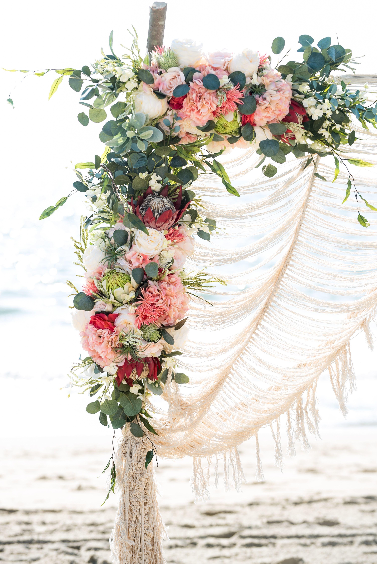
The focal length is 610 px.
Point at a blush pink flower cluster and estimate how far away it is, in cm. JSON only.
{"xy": [272, 99], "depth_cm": 149.5}
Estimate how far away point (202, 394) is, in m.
1.845
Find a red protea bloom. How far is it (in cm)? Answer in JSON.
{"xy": [153, 212], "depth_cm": 153.8}
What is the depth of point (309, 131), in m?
1.588
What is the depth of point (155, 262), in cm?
152.8
